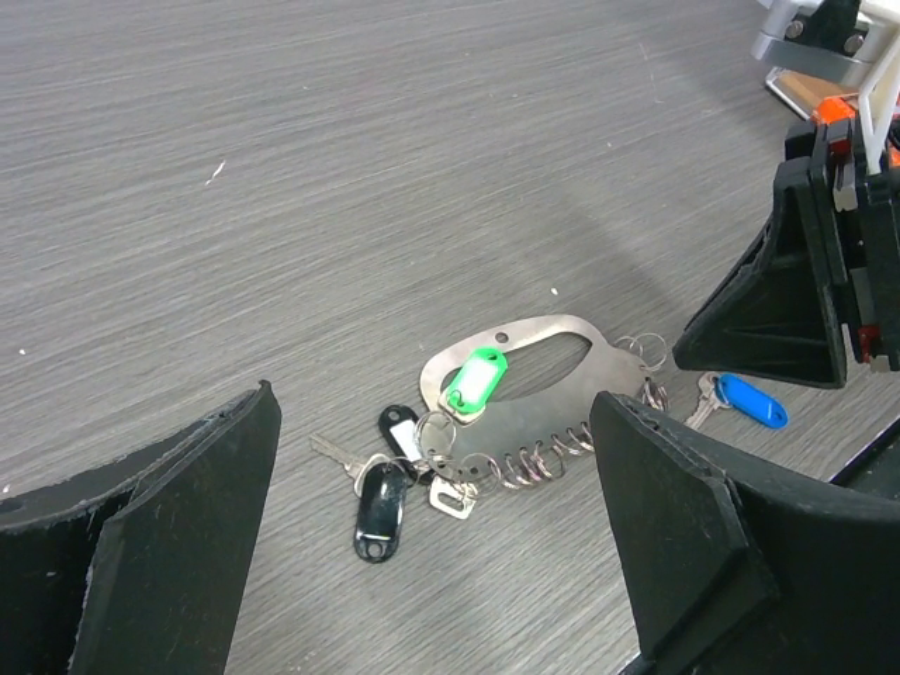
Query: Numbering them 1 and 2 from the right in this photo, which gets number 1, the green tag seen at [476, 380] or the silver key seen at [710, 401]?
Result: the silver key
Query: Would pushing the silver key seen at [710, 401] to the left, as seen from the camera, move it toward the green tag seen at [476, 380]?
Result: yes
